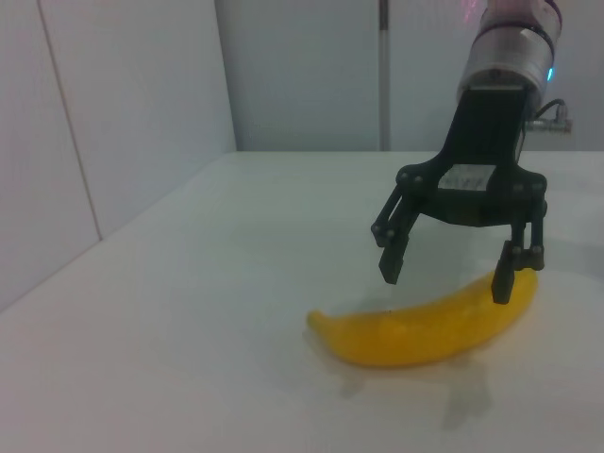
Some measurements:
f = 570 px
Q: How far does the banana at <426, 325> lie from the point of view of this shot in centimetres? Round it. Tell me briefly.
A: It's roughly 39 centimetres from the lens.
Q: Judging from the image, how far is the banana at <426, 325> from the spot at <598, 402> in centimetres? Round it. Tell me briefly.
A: Somewhere around 11 centimetres.
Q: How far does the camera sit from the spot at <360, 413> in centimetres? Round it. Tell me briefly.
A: Somewhere near 35 centimetres.
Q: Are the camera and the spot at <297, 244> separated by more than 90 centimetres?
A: No.
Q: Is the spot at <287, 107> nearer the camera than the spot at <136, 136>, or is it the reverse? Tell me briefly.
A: Should be the spot at <136, 136>.
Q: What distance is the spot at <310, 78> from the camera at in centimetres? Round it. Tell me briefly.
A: I'd say 87 centimetres.
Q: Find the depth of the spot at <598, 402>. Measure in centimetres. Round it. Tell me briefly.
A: The spot at <598, 402> sits about 34 centimetres away.
